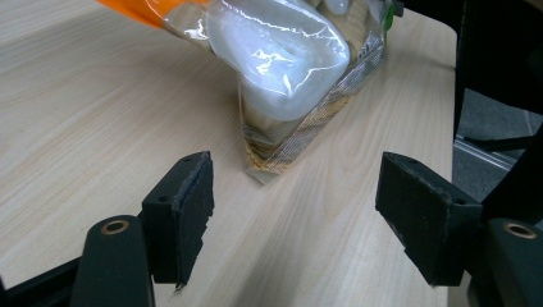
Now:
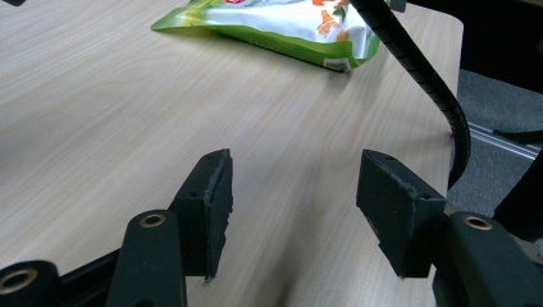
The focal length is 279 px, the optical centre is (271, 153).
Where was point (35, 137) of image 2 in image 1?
[21, 121]
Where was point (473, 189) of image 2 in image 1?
hidden
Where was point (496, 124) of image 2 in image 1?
[466, 131]
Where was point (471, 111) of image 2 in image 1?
hidden
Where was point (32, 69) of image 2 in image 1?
[14, 44]
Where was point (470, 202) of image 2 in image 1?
hidden
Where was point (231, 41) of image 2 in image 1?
hidden
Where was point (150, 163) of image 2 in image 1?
[153, 155]
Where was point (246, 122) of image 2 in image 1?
hidden
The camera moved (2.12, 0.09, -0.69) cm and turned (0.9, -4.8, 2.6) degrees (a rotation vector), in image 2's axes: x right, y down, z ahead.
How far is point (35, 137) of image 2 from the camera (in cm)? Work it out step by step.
In image 1: (21, 121)
Lens distortion: small
Corrected for the turn = (21, 121) rotated by (-0.9, 4.8, -2.6) degrees = (60, 138)
Parallax in x = 60 - 35 = 25 px
Pixels from centre = 60 - 271 = -211 px
Depth = (focal length × move right - pixels from centre × move ahead) / parallax = (279 × 2.12 - (-211) × (-0.69)) / 25 = (591.48 - 145.59) / 25 = 445.89 / 25 = 17.8 cm
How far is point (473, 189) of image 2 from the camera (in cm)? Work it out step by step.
In image 1: hidden, so can't triangulate
Depth ≈ 96.3 cm
